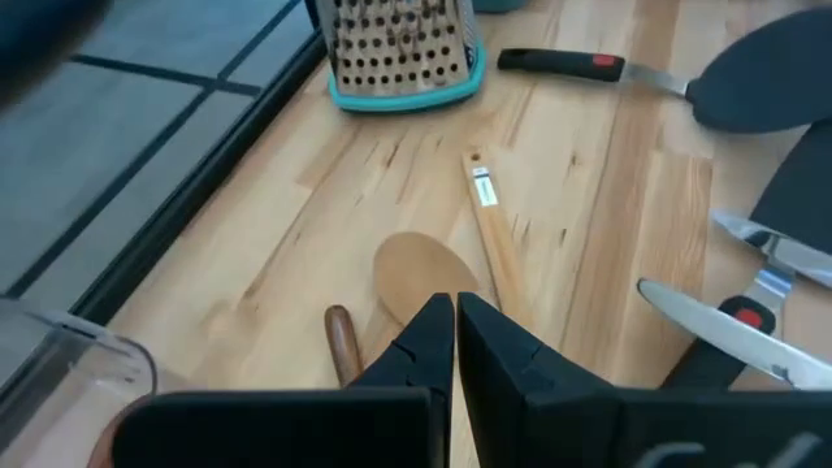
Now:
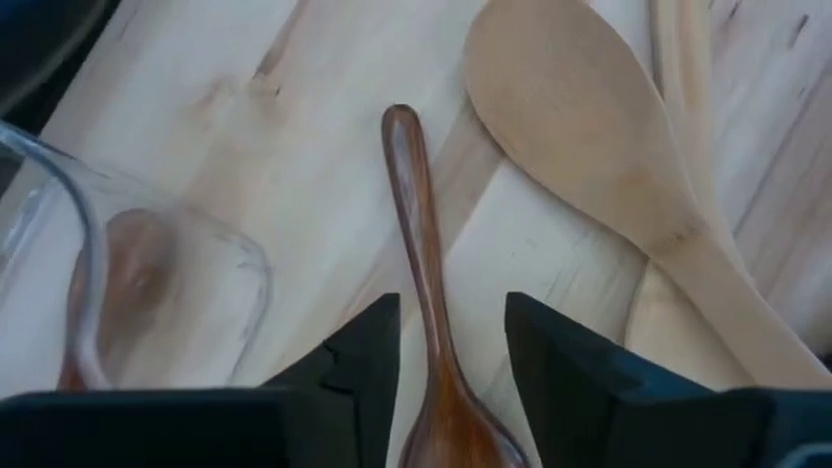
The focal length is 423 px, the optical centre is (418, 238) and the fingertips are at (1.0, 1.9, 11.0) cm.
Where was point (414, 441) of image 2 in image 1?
out of view
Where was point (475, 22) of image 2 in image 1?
[376, 256]
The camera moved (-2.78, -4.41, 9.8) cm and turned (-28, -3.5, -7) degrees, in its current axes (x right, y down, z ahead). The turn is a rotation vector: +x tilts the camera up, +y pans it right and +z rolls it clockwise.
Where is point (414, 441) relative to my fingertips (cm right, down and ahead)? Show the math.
Match in image 1: out of view, so can't triangulate
Depth ≈ 17.1 cm
Right of the camera = (x − centre x) × depth ÷ focal length = (414 − 418) × 17.1 ÷ 423 = -0.2 cm
Down from the camera = (y − centre y) × depth ÷ focal length = (441 − 238) × 17.1 ÷ 423 = 8.2 cm
From the fingertips = (right, down, depth) − fingertips = (-0.2, 8.2, 17.1) − (1.0, 1.9, 11.0) = (-1.2, 6.3, 6.1) cm
Between the fingers? no
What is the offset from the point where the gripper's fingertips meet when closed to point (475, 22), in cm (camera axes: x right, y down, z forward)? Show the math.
Match in image 1: (376, 256)
Lens distortion: small
Without the rotation = (376, 256) rotated by (28, 3.5, 7) degrees = (411, 32)
Parallax in x = 411 − 475 = -64 px
Pixels from centre = 411 − 418 = -7 px
Depth = (focal length × move right − pixels from centre × move ahead) ÷ parallax = (423 × (-2.78) − (-7) × 9.8) ÷ (-64) = (-1175.94 − (-68.6)) ÷ (-64) = -1107.34 ÷ (-64) = 17.3 cm
Right of the camera = (x − centre x) × depth ÷ focal length = (475 − 418) × 17.3 ÷ 423 = 2.3 cm
Down from the camera = (y − centre y) × depth ÷ focal length = (22 − 238) × 17.3 ÷ 423 = -8.8 cm
From the fingertips = (right, down, depth) − fingertips = (2.3, -8.8, 17.3) − (1.0, 1.9, 11.0) = (1.3, -10.7, 6.3) cm
Between the fingers? no
